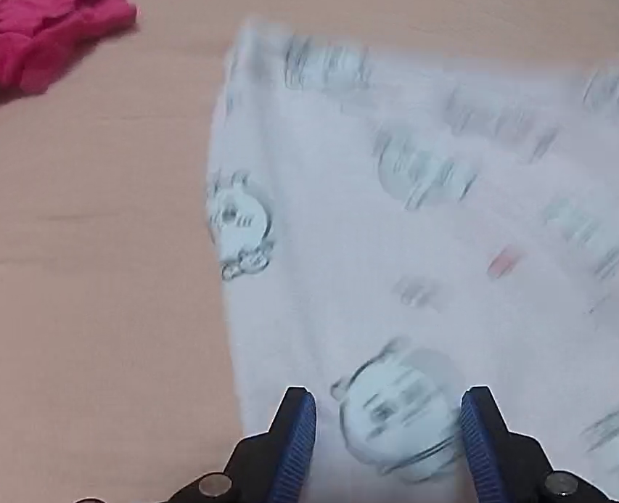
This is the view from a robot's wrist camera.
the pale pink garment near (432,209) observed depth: 0.193 meters
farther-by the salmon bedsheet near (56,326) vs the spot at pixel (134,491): 0.028 meters
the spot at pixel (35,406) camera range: 0.138 meters
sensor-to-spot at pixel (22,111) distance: 0.219 meters
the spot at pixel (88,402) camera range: 0.142 meters
